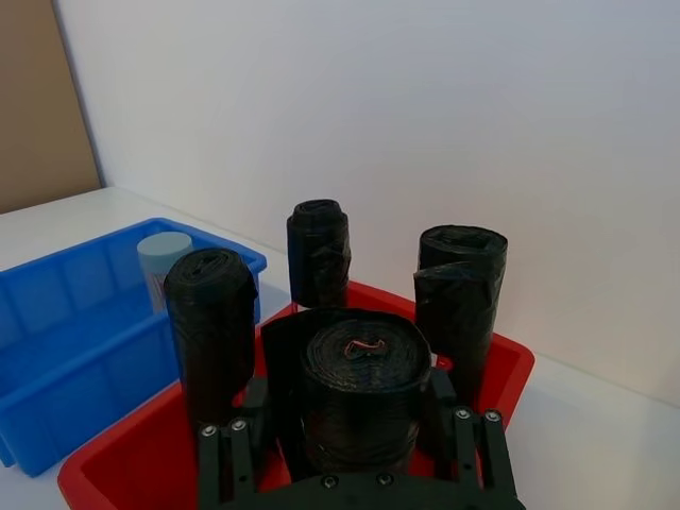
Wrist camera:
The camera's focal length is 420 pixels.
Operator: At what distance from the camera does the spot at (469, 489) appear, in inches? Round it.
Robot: 4 inches
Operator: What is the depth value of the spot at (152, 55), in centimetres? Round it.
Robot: 56 centimetres
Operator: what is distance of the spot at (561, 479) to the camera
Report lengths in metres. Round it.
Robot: 0.28 metres
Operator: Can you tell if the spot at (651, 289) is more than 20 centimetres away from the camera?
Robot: yes
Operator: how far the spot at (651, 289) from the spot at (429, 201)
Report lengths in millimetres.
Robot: 189 millimetres
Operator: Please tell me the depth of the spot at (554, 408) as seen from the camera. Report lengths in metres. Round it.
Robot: 0.33 metres
